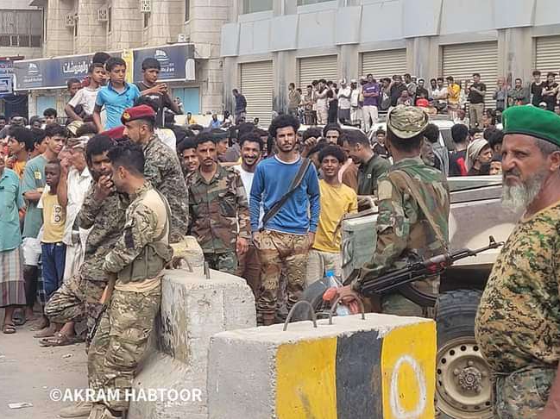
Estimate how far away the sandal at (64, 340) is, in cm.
979.7
